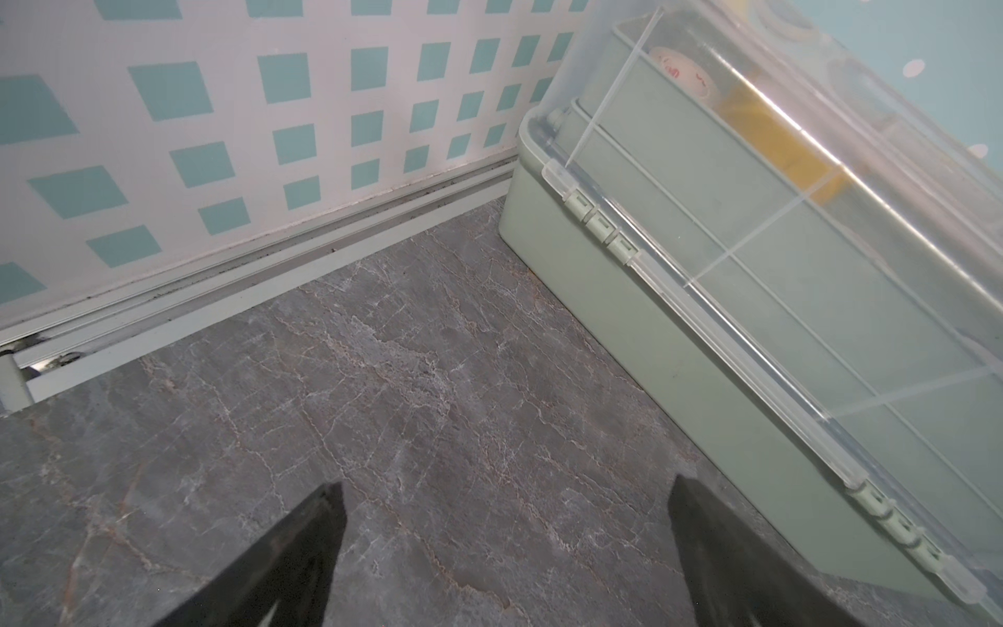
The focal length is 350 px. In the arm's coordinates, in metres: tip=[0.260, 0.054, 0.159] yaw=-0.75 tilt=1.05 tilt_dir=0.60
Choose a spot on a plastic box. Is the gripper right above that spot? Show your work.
Plastic box: at (792, 210)
Where the gripper would land: (418, 518)
Error right in the picture ≈ 0.139 m
Error up in the picture ≈ 0.120 m
Picture right, in the arm's axes = (cos(yaw), sin(yaw)) = (cos(-0.75), sin(-0.75)) = (0.732, -0.682)
Picture up, in the arm's axes = (-sin(yaw), cos(yaw)) = (0.682, 0.732)
Move = error right · picture right + error up · picture up = 0.139 · (0.732, -0.682) + 0.120 · (0.682, 0.732) = (0.184, -0.007) m
New position = tip + move = (0.260, 0.054) + (0.184, -0.007) = (0.444, 0.047) m
Distance to move = √(0.184² + (-0.007)²) = 0.184 m
Lined up (within 0.02 m)? 0.184 ≥ 0.02, so no
